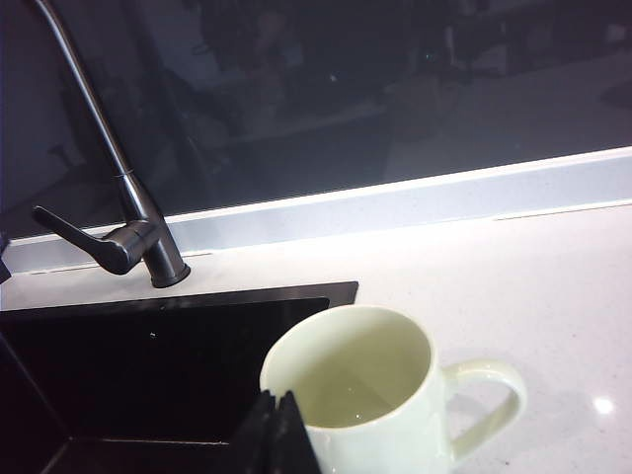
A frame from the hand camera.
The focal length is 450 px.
Give me the depth of the mug near (x=365, y=396). -> 27.1 cm
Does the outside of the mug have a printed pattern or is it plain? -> The outside of the mug that can be seen is plain and glossy, with no printed pattern.
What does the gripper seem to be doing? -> Handling a mug by the sink
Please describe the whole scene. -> A pale cream mug is close to the camera, beside a black sink set into a white countertop. A dark metal faucet stands behind the sink, and a dark, reflective panel runs along the back of the counter.
distance the sink near (x=149, y=366) and the mug near (x=365, y=396) -> 33.2 cm
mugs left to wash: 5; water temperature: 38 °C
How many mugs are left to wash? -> 5 mugs
